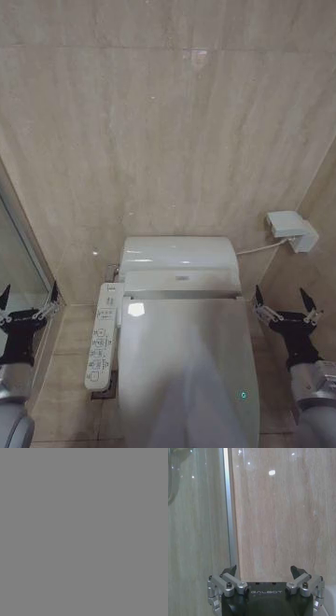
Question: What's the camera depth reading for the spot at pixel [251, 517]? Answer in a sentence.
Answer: The distance from the camera to the spot at pixel [251, 517] is 58.3cm.

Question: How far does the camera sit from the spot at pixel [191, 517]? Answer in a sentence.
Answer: The spot at pixel [191, 517] is at a depth of 63.9cm.

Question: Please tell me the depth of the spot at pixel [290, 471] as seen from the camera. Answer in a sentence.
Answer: The spot at pixel [290, 471] sits 53.8cm from the camera.

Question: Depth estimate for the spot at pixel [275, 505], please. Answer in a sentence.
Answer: The picture puts the spot at pixel [275, 505] at a depth of 55.1cm.

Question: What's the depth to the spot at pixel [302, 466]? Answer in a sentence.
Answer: The spot at pixel [302, 466] appears at a camera distance of 52.2cm.

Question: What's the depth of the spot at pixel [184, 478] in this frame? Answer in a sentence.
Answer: In camera coordinates, the spot at pixel [184, 478] has a depth of 65.0cm.

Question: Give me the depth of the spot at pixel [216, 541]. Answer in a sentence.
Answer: The picture puts the spot at pixel [216, 541] at a depth of 59.5cm.

